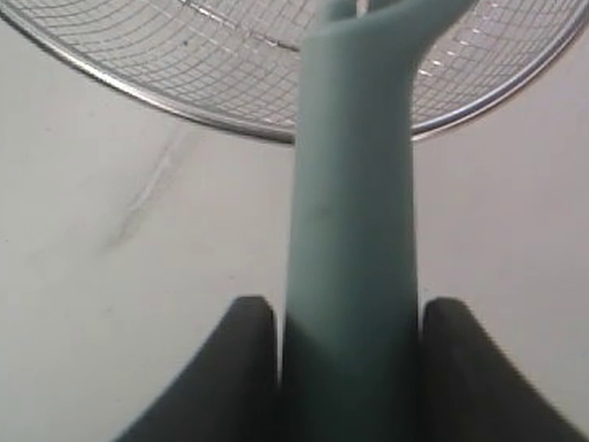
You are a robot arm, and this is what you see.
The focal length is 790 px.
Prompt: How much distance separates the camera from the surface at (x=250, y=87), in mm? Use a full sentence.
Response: In camera coordinates, the surface at (x=250, y=87) has a depth of 323 millimeters.

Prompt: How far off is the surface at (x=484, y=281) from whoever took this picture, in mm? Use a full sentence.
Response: The range from the camera to the surface at (x=484, y=281) is 307 millimeters.

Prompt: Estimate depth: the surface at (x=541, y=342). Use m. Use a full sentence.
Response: From the viewpoint of this photo, the surface at (x=541, y=342) is 0.301 meters away.

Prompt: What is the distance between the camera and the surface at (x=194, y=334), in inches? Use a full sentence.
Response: The surface at (x=194, y=334) is at a depth of 13.1 inches.

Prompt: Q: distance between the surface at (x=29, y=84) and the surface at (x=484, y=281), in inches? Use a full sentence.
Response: distance from the surface at (x=29, y=84) to the surface at (x=484, y=281) is roughly 8.5 inches

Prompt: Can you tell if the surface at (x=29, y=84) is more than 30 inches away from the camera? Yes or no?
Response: No

